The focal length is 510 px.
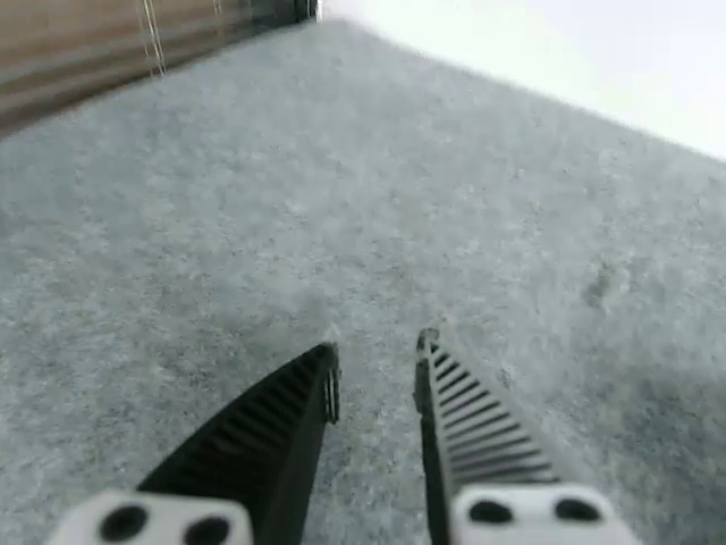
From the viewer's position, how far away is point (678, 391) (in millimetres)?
248

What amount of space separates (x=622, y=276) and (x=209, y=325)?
23.5 cm

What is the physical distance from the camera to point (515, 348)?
26.2 cm

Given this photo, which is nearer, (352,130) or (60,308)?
(60,308)

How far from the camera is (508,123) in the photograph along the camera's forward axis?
0.42 metres

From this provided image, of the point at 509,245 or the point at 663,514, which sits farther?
the point at 509,245

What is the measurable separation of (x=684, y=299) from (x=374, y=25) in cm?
39.4

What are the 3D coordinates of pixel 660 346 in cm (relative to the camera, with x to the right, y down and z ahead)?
(15.4, 3.9, 26.7)

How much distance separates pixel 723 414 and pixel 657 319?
5.8 centimetres

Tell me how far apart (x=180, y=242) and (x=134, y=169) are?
0.280 feet

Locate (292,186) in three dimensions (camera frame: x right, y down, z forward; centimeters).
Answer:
(-4.8, -5.8, 34.6)

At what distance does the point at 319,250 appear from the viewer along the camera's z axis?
1.000ft

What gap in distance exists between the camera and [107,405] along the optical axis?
0.23m

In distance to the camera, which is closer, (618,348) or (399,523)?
(399,523)

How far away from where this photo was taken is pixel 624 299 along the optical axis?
11.39 inches

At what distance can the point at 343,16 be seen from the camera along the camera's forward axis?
54.4 cm

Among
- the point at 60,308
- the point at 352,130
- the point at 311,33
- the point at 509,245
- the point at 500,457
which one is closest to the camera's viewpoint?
the point at 500,457

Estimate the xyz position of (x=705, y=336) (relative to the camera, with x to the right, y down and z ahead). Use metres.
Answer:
(0.182, 0.034, 0.273)

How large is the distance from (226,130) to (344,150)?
93 millimetres

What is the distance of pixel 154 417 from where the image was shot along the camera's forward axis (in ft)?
0.74

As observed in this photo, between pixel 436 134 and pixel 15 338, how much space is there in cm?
30.8

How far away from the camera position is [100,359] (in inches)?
9.67

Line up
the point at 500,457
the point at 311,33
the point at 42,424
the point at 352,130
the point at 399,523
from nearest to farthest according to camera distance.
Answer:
the point at 500,457, the point at 399,523, the point at 42,424, the point at 352,130, the point at 311,33
